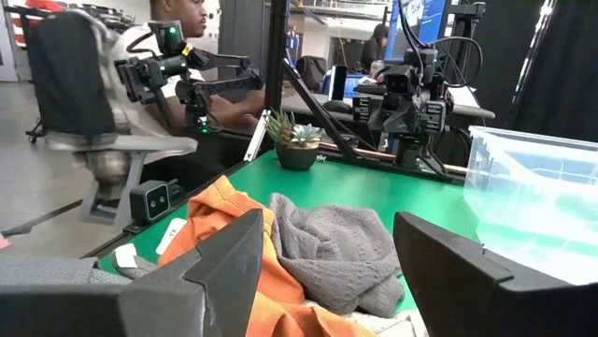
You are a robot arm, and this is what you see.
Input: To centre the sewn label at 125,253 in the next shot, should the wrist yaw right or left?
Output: Left.
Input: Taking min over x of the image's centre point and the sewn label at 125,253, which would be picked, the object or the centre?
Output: The object.
